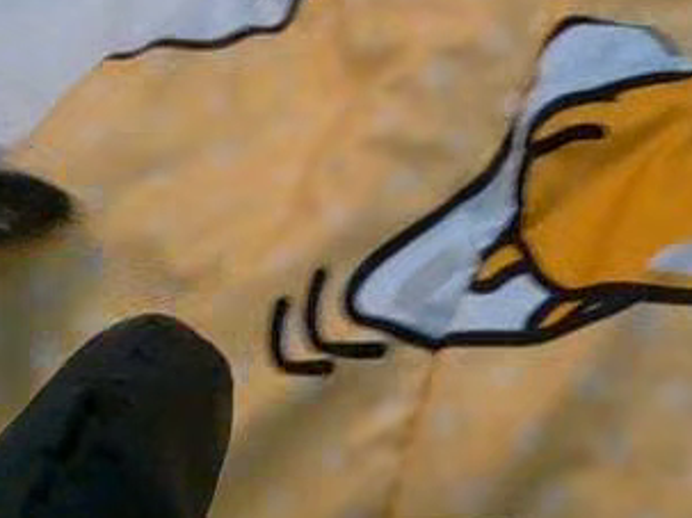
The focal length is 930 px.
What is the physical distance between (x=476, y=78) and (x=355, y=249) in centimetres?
8.5

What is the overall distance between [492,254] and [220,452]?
9.32 inches

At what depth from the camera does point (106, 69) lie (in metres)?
0.414

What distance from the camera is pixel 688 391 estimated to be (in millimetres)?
301

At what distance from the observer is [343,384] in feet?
1.047

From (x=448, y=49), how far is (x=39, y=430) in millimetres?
303

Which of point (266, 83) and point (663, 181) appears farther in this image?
point (266, 83)

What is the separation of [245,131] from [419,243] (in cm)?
9.6

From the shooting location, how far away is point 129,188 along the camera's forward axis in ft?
1.252

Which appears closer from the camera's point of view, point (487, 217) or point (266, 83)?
point (487, 217)

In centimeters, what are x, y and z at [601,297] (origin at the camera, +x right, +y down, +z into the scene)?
(8.8, 1.4, 31.2)

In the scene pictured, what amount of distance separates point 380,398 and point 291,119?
130 millimetres

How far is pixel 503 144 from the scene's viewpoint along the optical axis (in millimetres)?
347

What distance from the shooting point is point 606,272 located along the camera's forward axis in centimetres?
31.5

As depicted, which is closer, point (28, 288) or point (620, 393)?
point (620, 393)

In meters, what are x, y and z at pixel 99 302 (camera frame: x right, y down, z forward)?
(-0.090, 0.016, 0.358)

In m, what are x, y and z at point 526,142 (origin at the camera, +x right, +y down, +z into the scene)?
(0.068, -0.043, 0.343)

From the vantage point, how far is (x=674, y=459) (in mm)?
296

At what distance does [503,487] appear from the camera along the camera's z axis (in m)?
0.301

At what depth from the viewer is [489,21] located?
1.185 feet

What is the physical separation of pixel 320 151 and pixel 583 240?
0.109 metres
